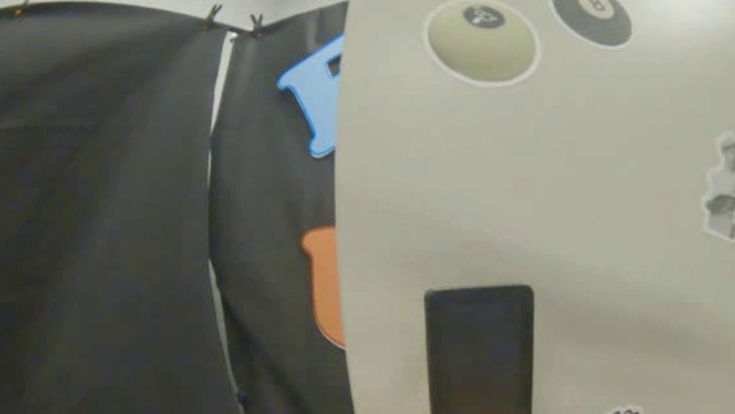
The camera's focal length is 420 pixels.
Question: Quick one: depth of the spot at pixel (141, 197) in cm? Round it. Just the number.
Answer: 97

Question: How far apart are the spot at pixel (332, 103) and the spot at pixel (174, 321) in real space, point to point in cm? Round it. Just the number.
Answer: 71

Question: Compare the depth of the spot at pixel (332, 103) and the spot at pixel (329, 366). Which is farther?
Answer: spot at pixel (332, 103)

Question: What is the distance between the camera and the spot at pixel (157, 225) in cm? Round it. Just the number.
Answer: 98

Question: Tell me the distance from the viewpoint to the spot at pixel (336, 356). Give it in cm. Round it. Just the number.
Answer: 89

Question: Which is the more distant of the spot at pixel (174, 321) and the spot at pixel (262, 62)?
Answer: spot at pixel (262, 62)

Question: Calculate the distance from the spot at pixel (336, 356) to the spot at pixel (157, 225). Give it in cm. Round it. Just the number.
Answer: 58

